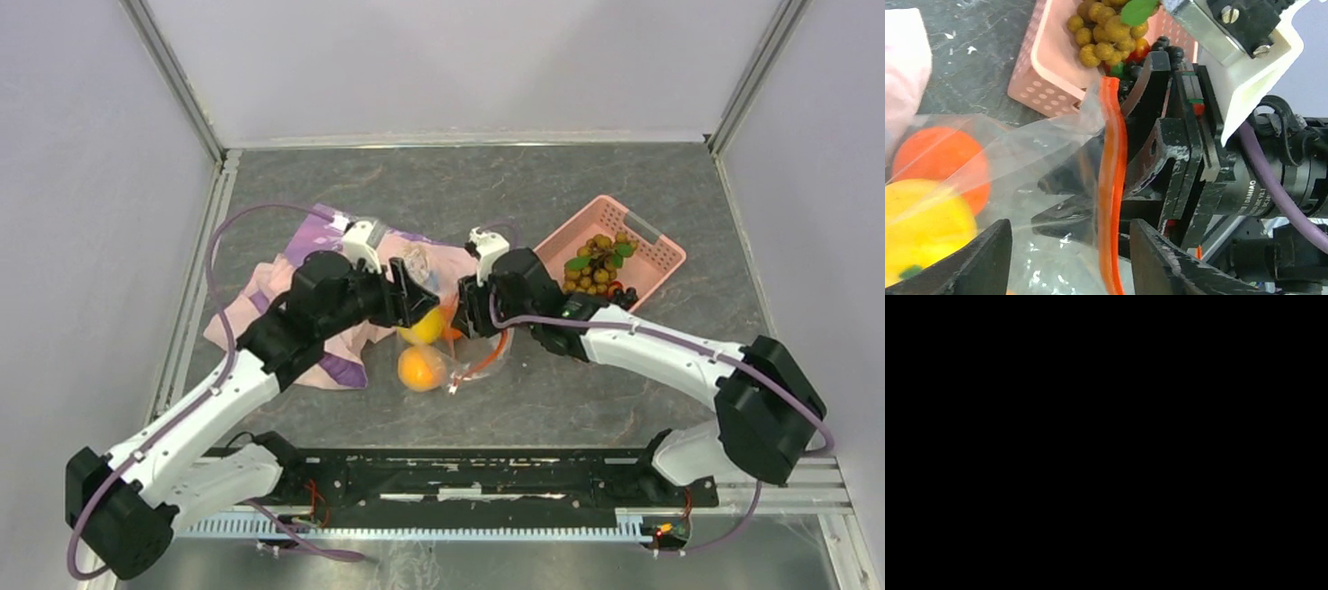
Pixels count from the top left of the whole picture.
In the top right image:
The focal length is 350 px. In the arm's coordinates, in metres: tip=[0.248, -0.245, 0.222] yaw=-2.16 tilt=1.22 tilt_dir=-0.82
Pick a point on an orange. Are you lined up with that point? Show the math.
Orange: pixel (942, 158)
Spot straight below the gripper: (953, 256)
Gap right in the picture ~ -0.029 m
Gap up in the picture ~ 0.070 m
Picture right, in the arm's axes = (cos(yaw), sin(yaw)) = (cos(-2.16), sin(-2.16)) = (-0.556, -0.831)
Picture up, in the arm's axes = (-sin(yaw), cos(yaw)) = (0.831, -0.556)
Move = gap right * picture right + gap up * picture up = -0.029 * (-0.556, -0.831) + 0.070 * (0.831, -0.556) = (0.074, -0.015) m
Target = tip + move = (0.248, -0.245) + (0.074, -0.015) = (0.322, -0.260) m
Length of the move = sqrt(0.074**2 + (-0.015)**2) = 0.076 m
Lined up (within 0.02 m)? 0.076 >= 0.02, so no
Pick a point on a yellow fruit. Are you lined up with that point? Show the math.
Yellow fruit: pixel (912, 230)
Spot straight below the gripper: (953, 256)
Gap right in the picture ~ -0.049 m
Gap up in the picture ~ 0.008 m
Picture right, in the arm's axes = (cos(yaw), sin(yaw)) = (cos(-2.16), sin(-2.16)) = (-0.556, -0.831)
Picture up, in the arm's axes = (-sin(yaw), cos(yaw)) = (0.831, -0.556)
Move = gap right * picture right + gap up * picture up = -0.049 * (-0.556, -0.831) + 0.008 * (0.831, -0.556) = (0.034, 0.036) m
Target = tip + move = (0.248, -0.245) + (0.034, 0.036) = (0.282, -0.209) m
Length of the move = sqrt(0.034**2 + 0.036**2) = 0.050 m
Lined up (within 0.02 m)? 0.050 >= 0.02, so no
